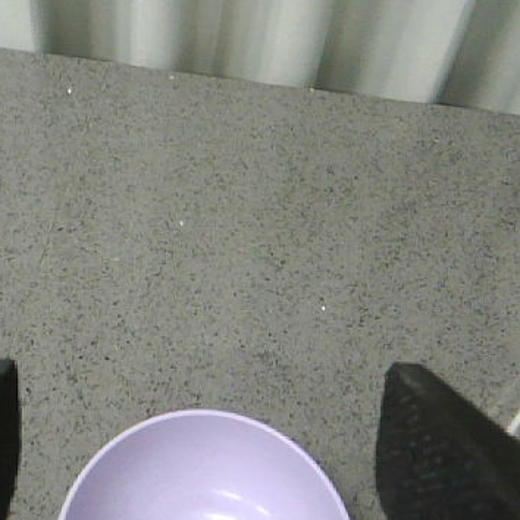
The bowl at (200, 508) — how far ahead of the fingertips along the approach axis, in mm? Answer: 192 mm
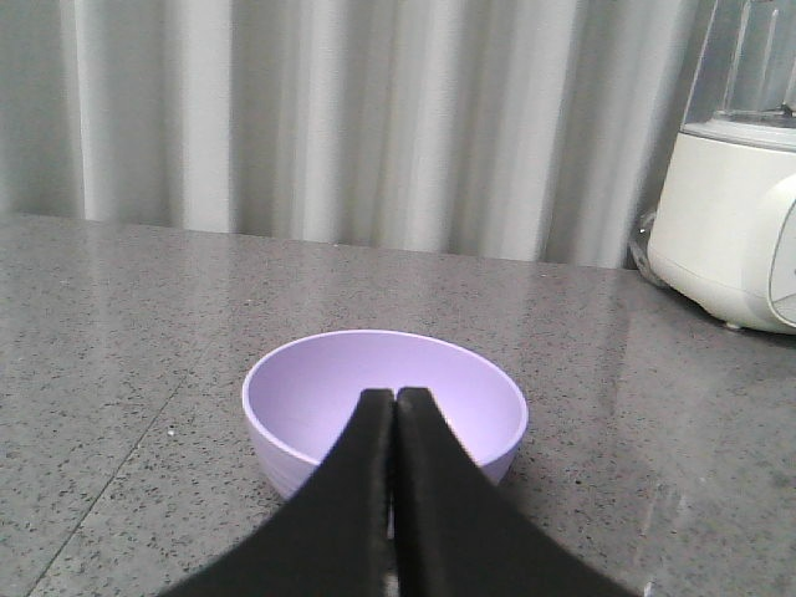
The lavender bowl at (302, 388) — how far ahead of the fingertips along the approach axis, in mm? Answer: 187 mm
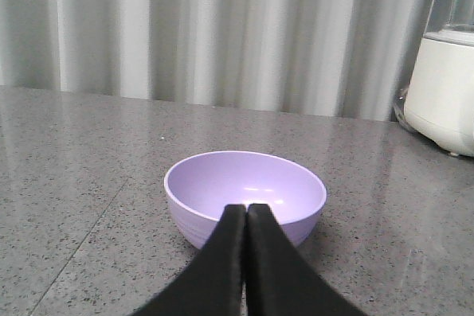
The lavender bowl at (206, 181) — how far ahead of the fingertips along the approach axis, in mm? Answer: 231 mm
